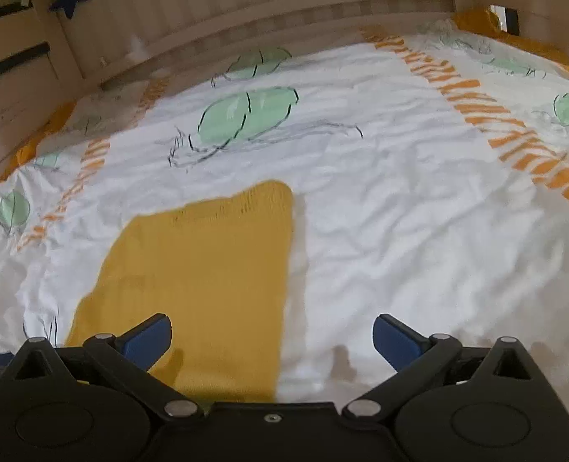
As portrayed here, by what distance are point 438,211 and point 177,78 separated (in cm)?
118.6

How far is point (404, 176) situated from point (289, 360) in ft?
0.770

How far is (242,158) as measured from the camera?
47.7 centimetres

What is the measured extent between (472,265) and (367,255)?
8.9cm

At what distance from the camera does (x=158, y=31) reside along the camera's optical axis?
44.57 inches

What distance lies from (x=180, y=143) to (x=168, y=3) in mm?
976

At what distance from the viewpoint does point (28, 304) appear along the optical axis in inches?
13.01

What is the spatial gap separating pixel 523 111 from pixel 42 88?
1.682m

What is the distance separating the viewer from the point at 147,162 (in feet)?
1.970

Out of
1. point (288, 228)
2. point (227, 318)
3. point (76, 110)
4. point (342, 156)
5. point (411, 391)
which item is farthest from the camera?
point (76, 110)

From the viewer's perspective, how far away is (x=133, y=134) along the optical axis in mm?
718

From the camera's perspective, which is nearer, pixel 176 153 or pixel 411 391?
pixel 411 391

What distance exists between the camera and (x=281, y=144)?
1.546 ft

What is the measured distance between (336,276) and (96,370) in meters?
0.195

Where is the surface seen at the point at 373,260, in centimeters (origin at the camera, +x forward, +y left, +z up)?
(24.6, -7.2, -2.4)

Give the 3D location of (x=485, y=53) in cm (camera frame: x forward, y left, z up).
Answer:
(59.6, -53.3, 47.6)

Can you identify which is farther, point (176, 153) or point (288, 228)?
point (176, 153)

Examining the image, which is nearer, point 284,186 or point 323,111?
point 284,186

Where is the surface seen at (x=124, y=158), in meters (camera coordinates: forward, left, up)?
(0.674, 0.388, 0.182)

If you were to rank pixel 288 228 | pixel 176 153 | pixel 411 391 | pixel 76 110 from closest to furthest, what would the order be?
pixel 411 391, pixel 288 228, pixel 176 153, pixel 76 110

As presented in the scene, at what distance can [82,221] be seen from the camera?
47.4cm

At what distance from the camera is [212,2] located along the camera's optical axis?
3.475 feet

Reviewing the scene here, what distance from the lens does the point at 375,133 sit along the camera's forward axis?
1.375 ft
